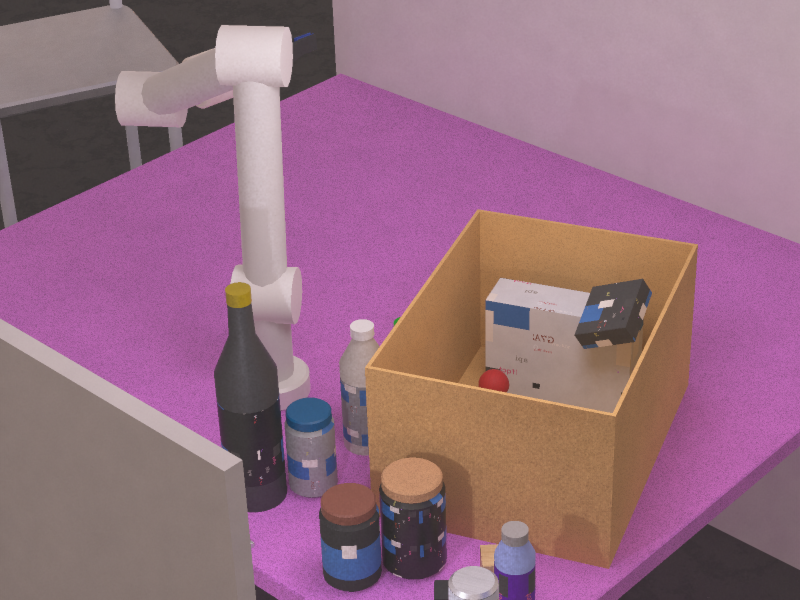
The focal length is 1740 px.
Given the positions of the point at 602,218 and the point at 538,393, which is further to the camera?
the point at 602,218

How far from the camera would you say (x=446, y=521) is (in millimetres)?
2091

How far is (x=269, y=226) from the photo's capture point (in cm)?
221.1

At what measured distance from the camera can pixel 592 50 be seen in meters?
2.791

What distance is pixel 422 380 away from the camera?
1.994 m

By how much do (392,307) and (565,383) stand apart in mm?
358

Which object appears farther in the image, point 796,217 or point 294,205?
point 294,205

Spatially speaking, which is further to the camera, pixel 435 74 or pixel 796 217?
pixel 435 74

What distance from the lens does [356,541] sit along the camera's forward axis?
1.969m

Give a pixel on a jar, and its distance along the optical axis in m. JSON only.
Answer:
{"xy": [413, 518], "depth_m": 1.974}

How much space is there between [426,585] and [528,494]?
0.522 feet

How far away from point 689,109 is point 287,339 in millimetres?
802

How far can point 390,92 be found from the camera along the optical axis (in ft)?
10.393

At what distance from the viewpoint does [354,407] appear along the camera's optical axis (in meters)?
2.200

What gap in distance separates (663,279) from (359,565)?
587 millimetres

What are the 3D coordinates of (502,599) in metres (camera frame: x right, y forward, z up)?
(0.115, 1.954, -0.337)

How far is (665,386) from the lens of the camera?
2.185 m

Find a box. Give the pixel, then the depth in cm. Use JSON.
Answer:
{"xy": [613, 314], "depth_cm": 217.4}

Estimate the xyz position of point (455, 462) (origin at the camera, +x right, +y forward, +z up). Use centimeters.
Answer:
(6.5, 203.9, -19.1)
